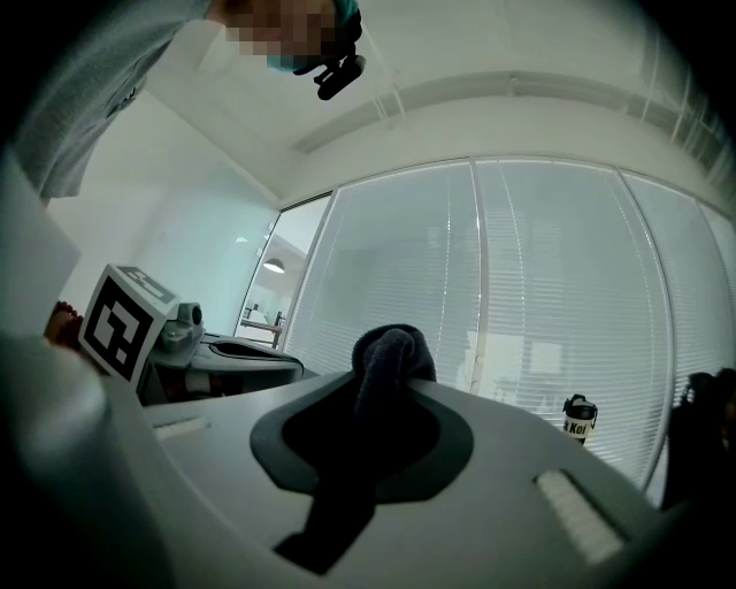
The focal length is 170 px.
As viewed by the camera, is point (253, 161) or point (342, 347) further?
point (253, 161)

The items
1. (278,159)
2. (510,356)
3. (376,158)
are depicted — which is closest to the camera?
(510,356)

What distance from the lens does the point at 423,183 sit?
948mm

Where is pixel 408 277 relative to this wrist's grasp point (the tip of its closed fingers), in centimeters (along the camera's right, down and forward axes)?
(19.0, -11.1, 70.5)

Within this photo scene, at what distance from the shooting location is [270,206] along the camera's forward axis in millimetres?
1701

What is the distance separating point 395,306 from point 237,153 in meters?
2.152

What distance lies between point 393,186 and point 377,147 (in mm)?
596

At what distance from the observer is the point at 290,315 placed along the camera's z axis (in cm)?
109.4

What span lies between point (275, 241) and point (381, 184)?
1.559 metres

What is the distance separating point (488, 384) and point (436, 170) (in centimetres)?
117.6

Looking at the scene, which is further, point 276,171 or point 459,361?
point 276,171

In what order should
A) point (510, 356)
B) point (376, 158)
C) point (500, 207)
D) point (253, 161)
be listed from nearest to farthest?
point (510, 356), point (500, 207), point (376, 158), point (253, 161)

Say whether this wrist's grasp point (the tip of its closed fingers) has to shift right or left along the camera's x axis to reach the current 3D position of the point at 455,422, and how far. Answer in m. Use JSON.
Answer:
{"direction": "right", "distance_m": 0.039}

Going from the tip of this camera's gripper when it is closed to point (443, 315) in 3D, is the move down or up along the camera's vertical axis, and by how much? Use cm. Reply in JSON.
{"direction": "down", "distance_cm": 5.3}

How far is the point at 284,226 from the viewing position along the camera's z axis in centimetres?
188.5

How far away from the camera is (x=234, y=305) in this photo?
1.441 meters

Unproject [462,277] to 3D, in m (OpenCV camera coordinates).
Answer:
(0.395, -0.053, 0.691)

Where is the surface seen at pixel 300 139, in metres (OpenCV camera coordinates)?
(-0.895, -1.937, 1.736)

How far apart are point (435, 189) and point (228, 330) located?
2067mm

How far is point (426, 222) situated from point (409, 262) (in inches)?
9.66

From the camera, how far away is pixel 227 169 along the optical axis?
120.7 centimetres

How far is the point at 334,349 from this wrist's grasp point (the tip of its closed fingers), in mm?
824

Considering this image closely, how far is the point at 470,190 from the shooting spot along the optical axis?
2.587ft

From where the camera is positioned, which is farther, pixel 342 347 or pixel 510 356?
pixel 342 347

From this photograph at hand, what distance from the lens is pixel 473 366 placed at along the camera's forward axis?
0.567 metres

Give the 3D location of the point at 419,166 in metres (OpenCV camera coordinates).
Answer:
(0.323, -0.820, 0.987)

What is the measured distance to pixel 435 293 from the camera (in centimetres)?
72.9
